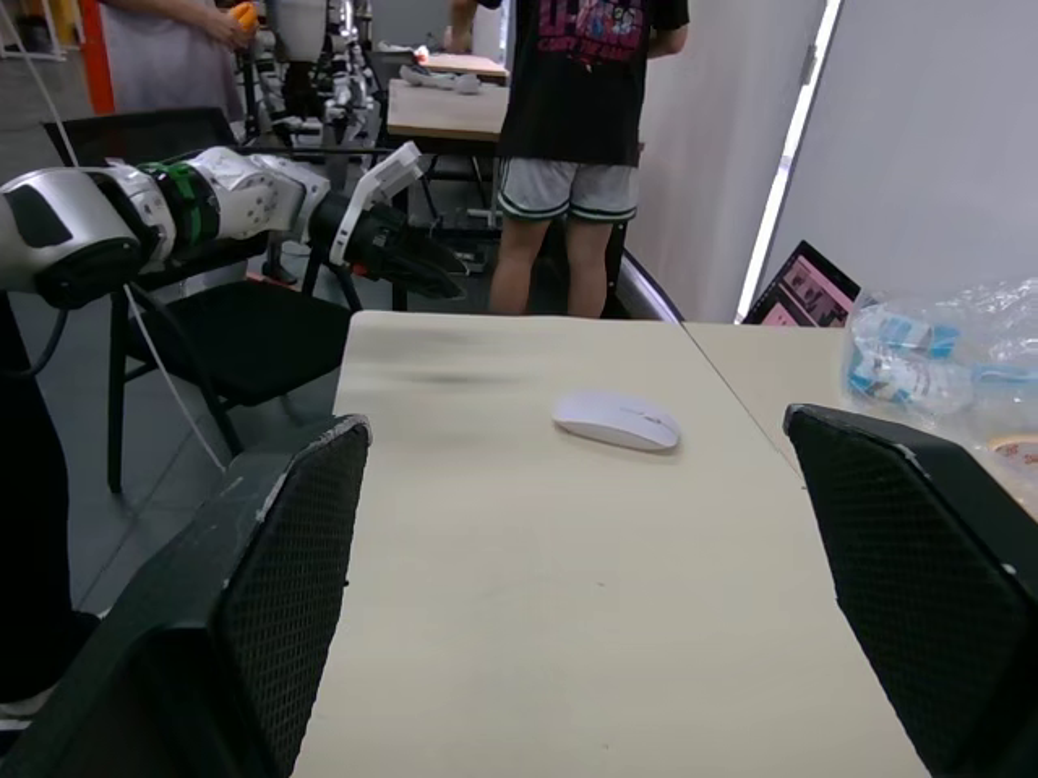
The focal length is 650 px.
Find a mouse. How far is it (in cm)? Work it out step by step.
Pixel: (613, 420)
Opposite edges: (554, 407), (680, 432)
Size in the image = √((680 - 554)² + (432 - 407)²) = 128 px
Real size ≈ 10.9 cm
Depth = focal length · real size / size in the image = 650 · 10.9 / 128 = 55.4 cm
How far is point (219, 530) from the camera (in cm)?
6.5
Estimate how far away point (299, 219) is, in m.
0.520
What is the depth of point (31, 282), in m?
0.376
